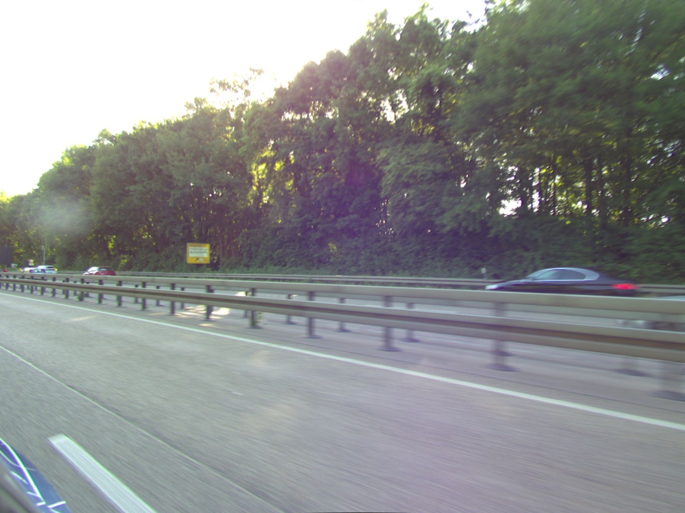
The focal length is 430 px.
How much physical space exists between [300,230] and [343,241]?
507cm

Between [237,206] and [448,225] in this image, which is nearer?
[448,225]

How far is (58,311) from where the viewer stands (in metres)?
14.3

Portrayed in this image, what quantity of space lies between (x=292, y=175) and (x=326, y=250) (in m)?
7.09

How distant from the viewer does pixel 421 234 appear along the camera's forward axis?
91.5 ft

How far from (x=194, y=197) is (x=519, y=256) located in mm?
30637

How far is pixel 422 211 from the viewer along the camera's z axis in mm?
24042

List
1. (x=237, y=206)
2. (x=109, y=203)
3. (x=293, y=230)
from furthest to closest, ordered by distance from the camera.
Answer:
(x=109, y=203) > (x=237, y=206) > (x=293, y=230)

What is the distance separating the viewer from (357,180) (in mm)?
33626

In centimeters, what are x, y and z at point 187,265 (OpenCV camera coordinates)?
(-1597, 91, 4498)

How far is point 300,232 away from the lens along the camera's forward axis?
1400 inches

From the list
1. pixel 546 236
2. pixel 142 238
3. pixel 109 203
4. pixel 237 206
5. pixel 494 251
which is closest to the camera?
pixel 546 236

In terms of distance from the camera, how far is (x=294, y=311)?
8431mm

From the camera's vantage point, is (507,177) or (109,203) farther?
(109,203)

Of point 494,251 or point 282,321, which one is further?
point 494,251

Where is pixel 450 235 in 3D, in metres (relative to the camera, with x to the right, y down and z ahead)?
(6.24, -1.17, 24.27)

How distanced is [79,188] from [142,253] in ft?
43.0

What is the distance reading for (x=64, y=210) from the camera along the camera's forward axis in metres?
58.8

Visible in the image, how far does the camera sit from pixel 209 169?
39.3 metres

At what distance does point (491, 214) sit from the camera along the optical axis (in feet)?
78.3

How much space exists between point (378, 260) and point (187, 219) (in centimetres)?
2421

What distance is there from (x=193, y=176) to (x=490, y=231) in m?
28.7

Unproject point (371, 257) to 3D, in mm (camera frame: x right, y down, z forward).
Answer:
(2039, 72, 29509)
